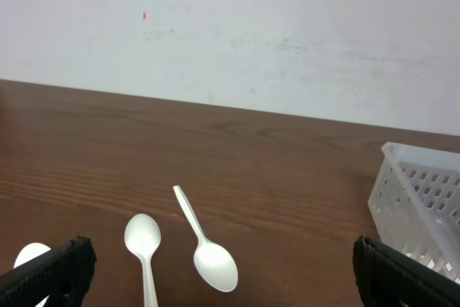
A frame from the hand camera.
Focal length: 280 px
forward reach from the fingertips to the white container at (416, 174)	22.7 centimetres
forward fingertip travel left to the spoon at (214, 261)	12.5 centimetres
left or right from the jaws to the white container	right
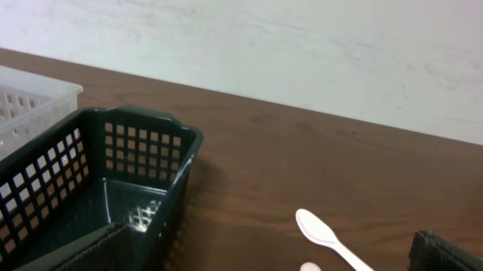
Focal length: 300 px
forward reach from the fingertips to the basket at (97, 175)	20.5 centimetres
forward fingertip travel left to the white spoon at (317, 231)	18.7 centimetres
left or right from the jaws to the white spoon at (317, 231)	right
